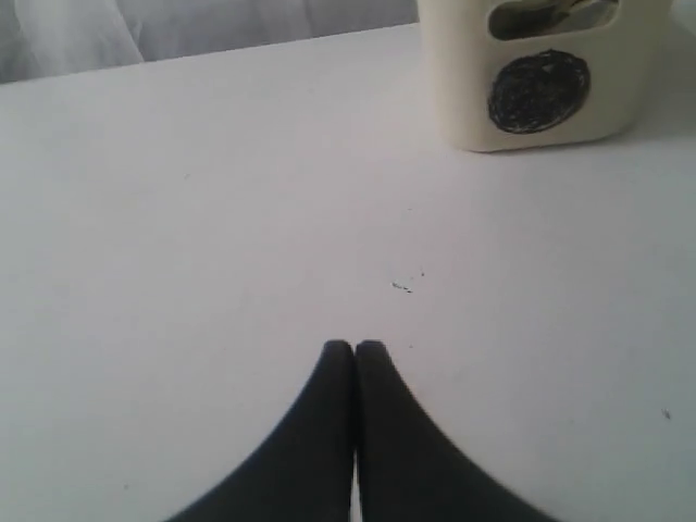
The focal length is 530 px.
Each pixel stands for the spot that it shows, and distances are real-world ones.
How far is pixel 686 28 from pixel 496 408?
1.556ft

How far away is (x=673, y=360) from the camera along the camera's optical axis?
258 millimetres

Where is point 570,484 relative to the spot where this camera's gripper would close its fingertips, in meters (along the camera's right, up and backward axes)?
(0.091, -0.070, -0.104)

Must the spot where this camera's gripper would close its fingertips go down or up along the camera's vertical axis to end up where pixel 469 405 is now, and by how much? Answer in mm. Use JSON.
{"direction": "down", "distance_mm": 49}

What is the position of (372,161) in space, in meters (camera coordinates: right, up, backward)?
(0.022, 0.064, -0.452)

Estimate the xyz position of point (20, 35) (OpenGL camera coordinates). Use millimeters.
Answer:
(-492, 304, -816)

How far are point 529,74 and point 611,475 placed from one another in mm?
256

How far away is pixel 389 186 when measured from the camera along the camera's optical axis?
0.42m

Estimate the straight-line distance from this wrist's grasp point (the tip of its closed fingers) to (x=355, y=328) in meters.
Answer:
0.19

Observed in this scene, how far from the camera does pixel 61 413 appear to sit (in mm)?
305

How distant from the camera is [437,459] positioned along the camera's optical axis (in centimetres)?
7.3

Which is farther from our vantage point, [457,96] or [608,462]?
[457,96]

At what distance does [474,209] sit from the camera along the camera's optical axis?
14.86 inches

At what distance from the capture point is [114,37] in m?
0.80

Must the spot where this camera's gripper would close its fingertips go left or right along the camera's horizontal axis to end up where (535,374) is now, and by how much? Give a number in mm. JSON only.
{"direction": "right", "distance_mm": 92}

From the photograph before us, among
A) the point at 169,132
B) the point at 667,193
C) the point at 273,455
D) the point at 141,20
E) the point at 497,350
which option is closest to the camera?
the point at 273,455

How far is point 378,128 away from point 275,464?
1.452 ft

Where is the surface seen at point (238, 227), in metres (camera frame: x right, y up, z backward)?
(-0.083, 0.007, -0.415)

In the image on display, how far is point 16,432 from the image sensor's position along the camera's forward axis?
30.1cm

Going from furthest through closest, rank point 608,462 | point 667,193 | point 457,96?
point 457,96, point 667,193, point 608,462

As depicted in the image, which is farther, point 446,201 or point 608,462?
point 446,201

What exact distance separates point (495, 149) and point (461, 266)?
0.13 meters

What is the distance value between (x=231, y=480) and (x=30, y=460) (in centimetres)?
27.7

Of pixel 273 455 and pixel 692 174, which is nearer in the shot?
pixel 273 455

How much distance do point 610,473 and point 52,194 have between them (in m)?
0.50

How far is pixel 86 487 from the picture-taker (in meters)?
0.27

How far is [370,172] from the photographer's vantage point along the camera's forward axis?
440 mm
